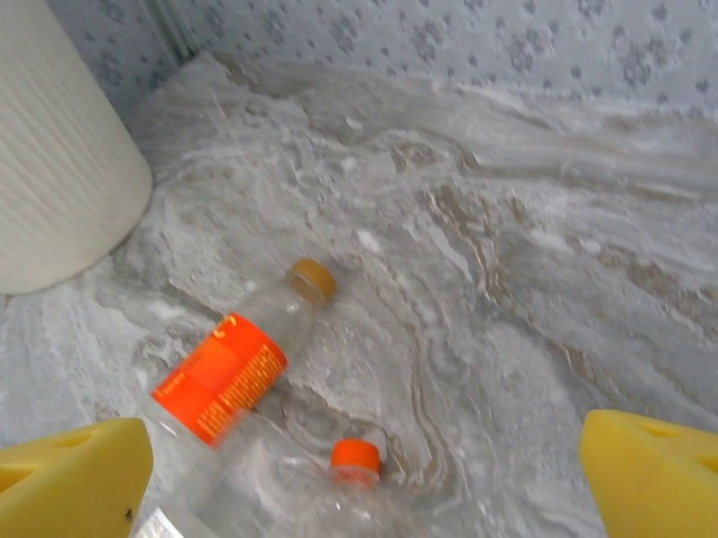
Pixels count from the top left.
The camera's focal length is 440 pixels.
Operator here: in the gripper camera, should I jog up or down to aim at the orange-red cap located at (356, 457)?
down
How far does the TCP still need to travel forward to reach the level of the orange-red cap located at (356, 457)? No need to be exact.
5 inches
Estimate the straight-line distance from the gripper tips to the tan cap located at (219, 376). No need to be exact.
8 inches
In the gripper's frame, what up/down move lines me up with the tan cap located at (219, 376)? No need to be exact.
4 inches down
